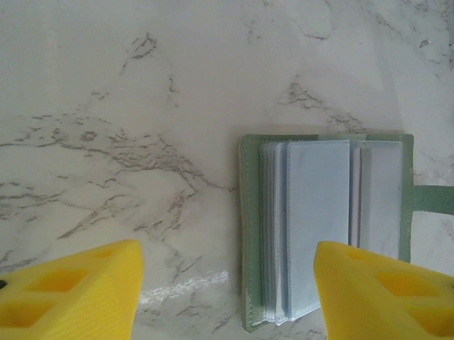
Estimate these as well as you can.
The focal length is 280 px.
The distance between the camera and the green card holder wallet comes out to 21.2 cm.
